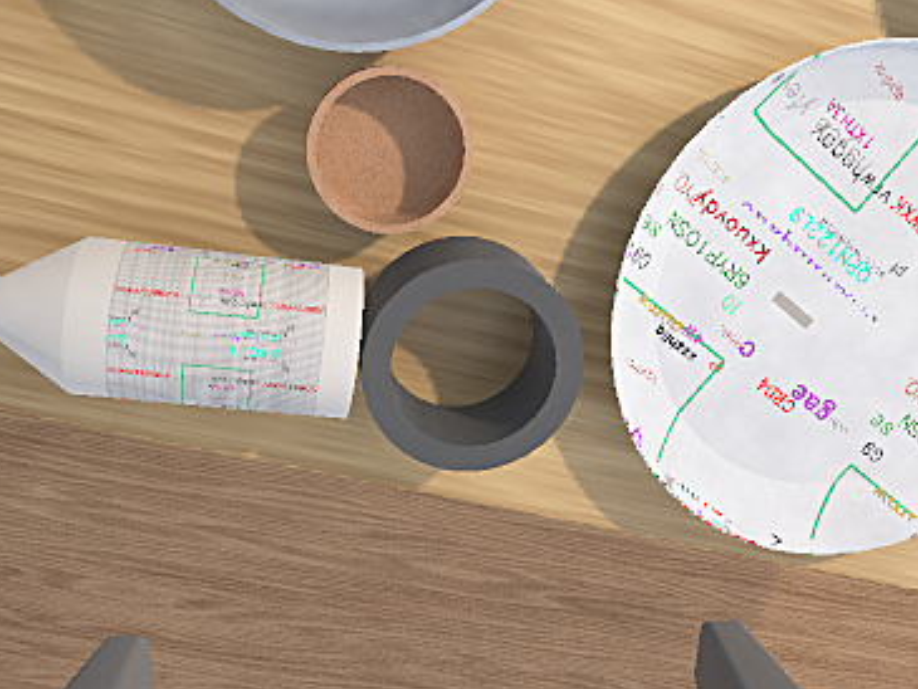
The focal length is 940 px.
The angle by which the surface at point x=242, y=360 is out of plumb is 87°.
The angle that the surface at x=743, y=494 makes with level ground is 32°.
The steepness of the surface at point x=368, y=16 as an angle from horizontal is 43°.
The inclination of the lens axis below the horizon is 69°.
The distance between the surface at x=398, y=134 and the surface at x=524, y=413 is 14 cm.
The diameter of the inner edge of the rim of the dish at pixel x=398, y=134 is 7 cm.
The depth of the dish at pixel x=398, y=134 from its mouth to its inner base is 2 cm.
